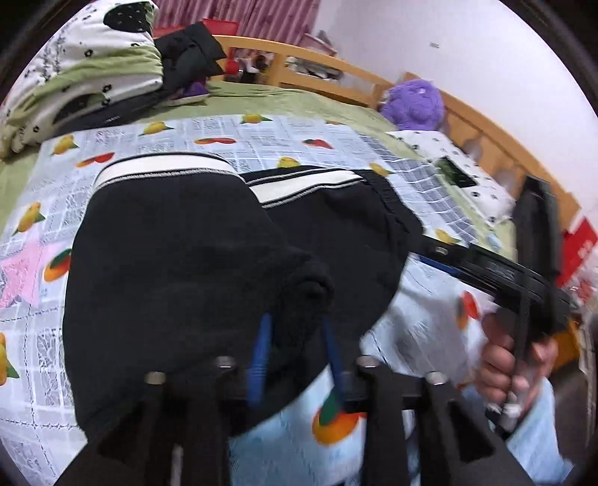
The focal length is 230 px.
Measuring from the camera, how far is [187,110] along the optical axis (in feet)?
1.661

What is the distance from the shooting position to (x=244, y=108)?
0.592m

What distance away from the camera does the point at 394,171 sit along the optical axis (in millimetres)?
531

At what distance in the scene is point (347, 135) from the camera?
57.8 cm

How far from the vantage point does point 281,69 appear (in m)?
0.815

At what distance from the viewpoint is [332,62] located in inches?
33.01

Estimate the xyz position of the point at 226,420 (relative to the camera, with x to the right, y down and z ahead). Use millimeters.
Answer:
(-21, 48, 54)

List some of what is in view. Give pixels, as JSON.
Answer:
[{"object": "black pants", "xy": [179, 269]}]

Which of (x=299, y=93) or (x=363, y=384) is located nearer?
(x=363, y=384)

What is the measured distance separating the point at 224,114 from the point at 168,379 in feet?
2.150

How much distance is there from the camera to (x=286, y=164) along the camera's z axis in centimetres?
40.1

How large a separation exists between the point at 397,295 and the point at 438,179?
1.541 ft

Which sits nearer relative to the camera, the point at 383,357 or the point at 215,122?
the point at 383,357

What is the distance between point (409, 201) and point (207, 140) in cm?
44.5

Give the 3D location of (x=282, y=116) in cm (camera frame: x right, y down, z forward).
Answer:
(-3.5, -38.4, 53.3)

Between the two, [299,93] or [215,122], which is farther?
[299,93]

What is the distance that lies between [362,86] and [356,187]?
147.8 cm

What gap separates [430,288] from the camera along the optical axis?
29.2 centimetres
